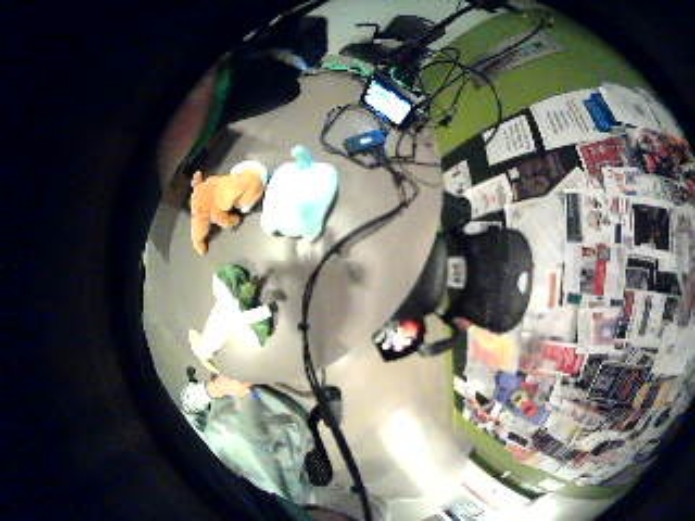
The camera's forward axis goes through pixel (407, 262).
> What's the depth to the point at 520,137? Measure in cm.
About 64 centimetres
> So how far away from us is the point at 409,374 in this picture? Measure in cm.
About 130 centimetres
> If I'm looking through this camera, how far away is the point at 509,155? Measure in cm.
About 74 centimetres
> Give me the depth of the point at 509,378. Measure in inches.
About 30 inches
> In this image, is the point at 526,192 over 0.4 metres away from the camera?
Yes
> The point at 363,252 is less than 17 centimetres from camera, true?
No
